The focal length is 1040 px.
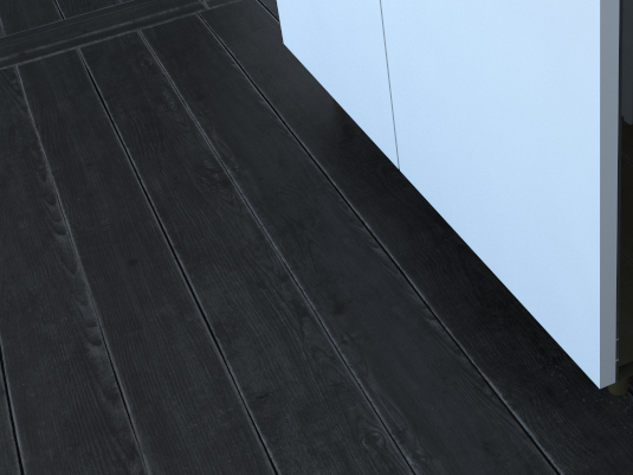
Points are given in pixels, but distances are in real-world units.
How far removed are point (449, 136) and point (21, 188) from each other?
1.04 metres

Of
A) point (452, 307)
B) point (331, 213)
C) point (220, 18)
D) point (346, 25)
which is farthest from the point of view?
point (220, 18)

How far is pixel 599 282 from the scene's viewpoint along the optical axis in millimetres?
1324

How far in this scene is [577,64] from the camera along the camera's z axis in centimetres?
118

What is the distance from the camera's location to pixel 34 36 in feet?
9.31

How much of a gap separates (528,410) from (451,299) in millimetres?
266

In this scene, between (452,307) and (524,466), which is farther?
(452,307)

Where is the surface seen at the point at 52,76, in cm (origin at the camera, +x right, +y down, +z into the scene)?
(-68, -41, 264)

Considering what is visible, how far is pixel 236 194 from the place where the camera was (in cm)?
211

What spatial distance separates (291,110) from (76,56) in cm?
72

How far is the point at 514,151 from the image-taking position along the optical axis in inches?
55.7

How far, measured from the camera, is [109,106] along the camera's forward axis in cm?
247

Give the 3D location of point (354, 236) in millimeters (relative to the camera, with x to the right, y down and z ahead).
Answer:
(69, -4, 1951)

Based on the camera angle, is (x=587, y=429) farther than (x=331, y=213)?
No

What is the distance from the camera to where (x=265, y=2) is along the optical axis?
282 cm

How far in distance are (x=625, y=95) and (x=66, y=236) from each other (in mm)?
7600

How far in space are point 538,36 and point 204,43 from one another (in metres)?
1.56

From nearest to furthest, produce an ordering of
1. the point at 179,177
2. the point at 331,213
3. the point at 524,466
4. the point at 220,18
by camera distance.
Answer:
the point at 524,466, the point at 331,213, the point at 179,177, the point at 220,18

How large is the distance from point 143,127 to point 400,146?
2.51 feet

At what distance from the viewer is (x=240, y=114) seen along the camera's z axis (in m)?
2.36

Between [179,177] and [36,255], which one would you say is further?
[179,177]

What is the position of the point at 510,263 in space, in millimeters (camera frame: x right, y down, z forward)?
(284, 36, 1564)

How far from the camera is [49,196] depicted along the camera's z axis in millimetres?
2193
